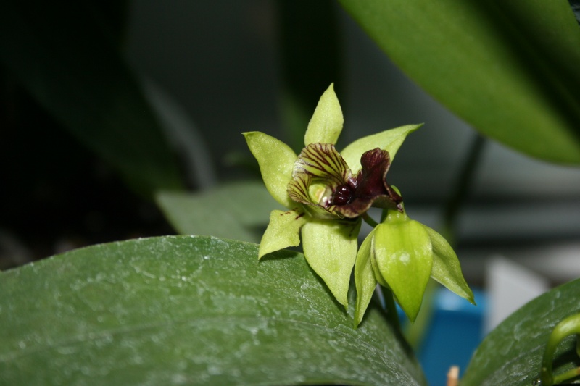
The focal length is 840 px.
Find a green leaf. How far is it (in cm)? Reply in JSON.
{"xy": [220, 210], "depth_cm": 17.6}
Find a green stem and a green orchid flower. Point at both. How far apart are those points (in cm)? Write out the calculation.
Green stem: at (462, 188), depth: about 20.2 cm
Green orchid flower: at (326, 190), depth: about 13.9 cm
Offset across the image: about 3.5 cm
Depth offset = 20.2 - 13.9 = 6.3 cm
Total distance = sqrt(offset across the image^2 + depth offset^2) = sqrt(3.5^2 + 6.3^2) = 7.2 cm
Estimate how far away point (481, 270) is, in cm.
27.9
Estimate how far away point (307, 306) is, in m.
0.122
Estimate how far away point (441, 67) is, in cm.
14.5
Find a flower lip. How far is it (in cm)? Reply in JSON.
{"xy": [340, 183], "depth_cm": 13.4}
